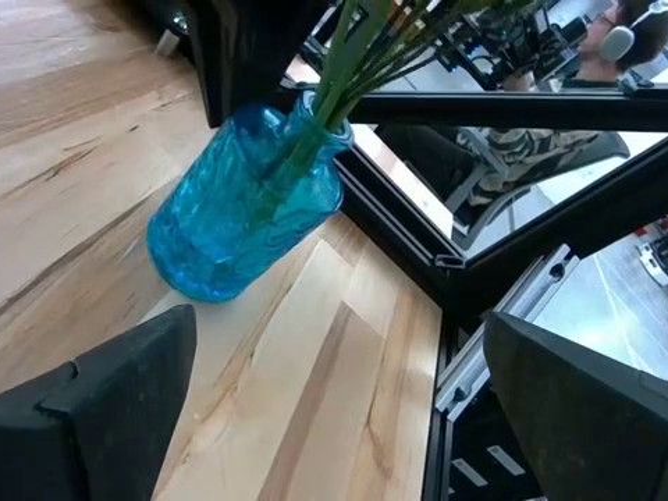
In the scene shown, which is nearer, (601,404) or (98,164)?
(601,404)

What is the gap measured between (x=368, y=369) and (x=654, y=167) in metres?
0.227

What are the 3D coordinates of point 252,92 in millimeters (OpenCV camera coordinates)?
(-40, -77, 217)

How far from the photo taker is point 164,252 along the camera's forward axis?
219 millimetres

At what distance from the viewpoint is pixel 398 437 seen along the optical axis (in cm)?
27.2

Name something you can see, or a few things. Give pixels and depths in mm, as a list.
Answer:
- green stems (366, 50): 159 mm

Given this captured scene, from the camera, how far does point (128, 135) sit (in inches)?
10.26

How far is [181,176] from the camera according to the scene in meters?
0.272

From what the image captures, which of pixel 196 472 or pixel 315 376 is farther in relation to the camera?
pixel 315 376

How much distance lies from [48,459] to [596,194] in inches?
14.01

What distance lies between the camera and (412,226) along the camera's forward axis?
0.428 metres

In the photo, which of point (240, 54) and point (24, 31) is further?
point (24, 31)

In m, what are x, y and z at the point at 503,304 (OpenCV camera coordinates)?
(0.126, 0.040, 0.345)

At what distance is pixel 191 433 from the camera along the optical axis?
0.187 metres

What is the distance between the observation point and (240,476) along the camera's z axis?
0.626ft

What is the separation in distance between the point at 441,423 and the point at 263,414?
0.484 feet

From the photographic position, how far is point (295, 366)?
0.249 meters

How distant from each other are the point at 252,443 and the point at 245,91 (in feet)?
0.545
